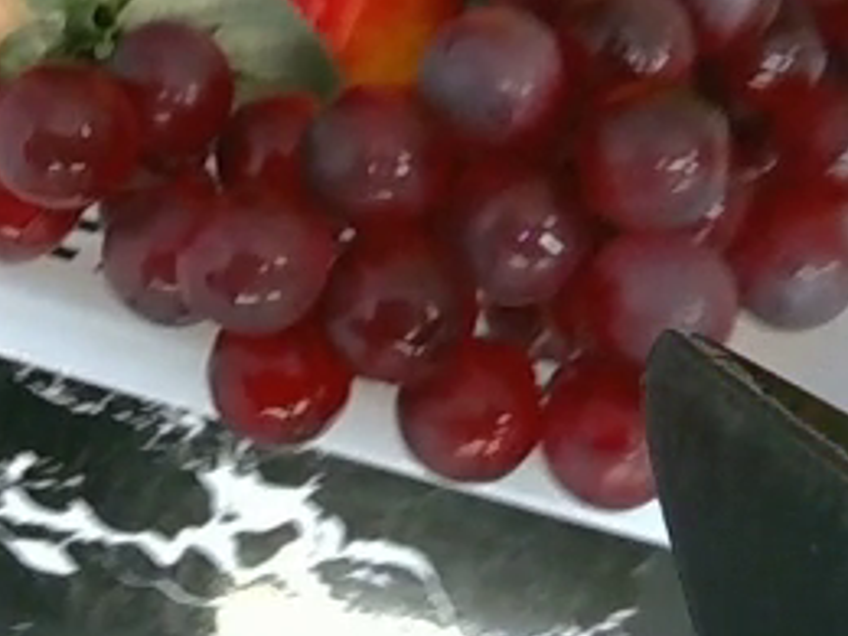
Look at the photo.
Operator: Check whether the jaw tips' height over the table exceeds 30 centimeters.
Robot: no
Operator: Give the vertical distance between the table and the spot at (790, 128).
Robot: Its height is 10.0 centimeters.
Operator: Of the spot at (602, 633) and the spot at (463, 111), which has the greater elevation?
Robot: It's the spot at (463, 111).
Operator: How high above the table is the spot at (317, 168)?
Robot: It's 12.8 centimeters up.
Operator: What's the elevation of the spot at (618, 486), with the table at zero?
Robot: It's 12.4 centimeters up.
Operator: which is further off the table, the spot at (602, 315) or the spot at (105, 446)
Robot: The spot at (602, 315) is higher.
